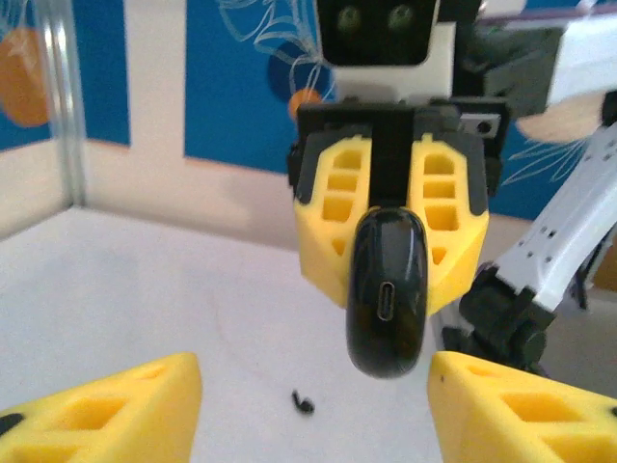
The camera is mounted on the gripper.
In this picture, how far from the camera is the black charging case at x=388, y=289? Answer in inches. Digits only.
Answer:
3.6
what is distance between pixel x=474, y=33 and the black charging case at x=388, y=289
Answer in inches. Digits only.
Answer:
8.9
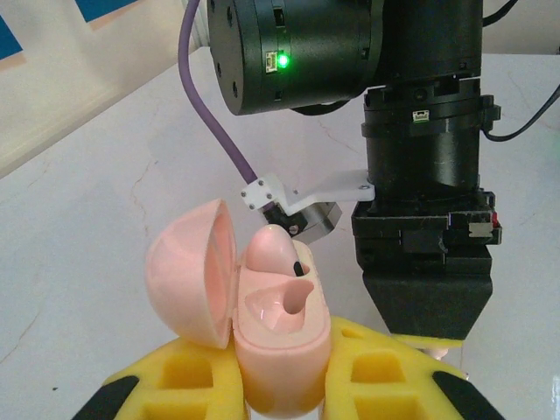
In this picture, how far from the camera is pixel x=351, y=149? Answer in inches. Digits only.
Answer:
16.7
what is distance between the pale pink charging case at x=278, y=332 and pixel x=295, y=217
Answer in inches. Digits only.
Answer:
5.3
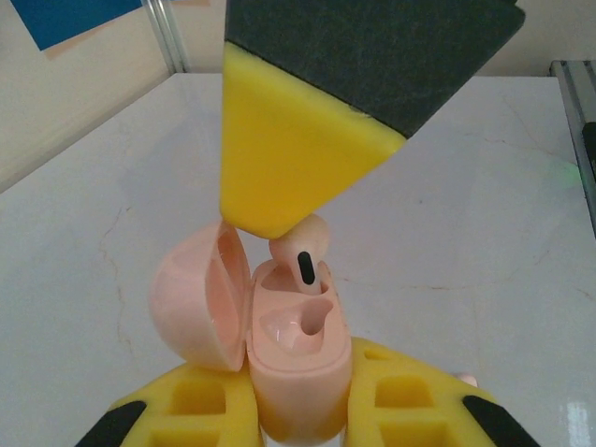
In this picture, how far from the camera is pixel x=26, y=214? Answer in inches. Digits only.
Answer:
18.3
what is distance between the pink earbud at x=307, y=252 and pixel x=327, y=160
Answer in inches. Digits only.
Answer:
0.9
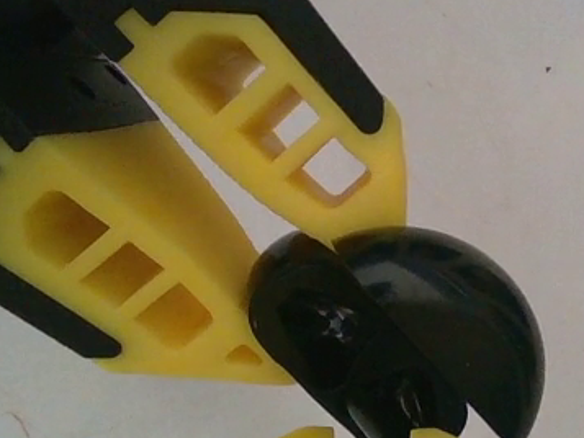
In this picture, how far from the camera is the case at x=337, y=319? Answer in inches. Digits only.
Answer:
4.2
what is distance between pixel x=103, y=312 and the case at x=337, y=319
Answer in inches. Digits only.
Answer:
1.5
